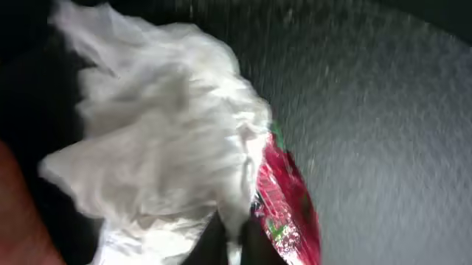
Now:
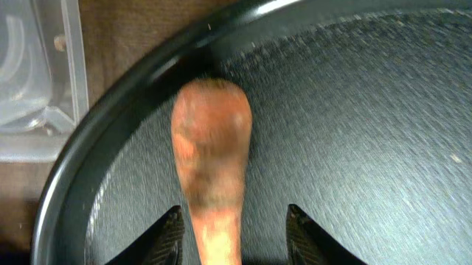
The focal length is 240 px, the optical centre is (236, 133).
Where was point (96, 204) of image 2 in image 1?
out of view
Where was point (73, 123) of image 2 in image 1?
out of view
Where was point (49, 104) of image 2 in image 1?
out of view
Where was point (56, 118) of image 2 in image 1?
out of view
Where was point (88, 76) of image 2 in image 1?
out of view
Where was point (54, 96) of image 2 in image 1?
out of view
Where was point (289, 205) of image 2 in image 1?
on the gripper
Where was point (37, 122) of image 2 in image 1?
out of view
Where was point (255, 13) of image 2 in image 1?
out of view
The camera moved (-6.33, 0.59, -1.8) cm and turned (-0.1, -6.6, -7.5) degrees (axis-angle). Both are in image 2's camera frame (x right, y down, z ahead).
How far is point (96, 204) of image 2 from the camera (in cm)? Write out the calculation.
In image 1: out of view, so can't triangulate
Depth by eye ≈ 12.8 cm
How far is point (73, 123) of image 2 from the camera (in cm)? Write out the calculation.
In image 1: out of view, so can't triangulate
Depth by eye ≈ 11.4 cm
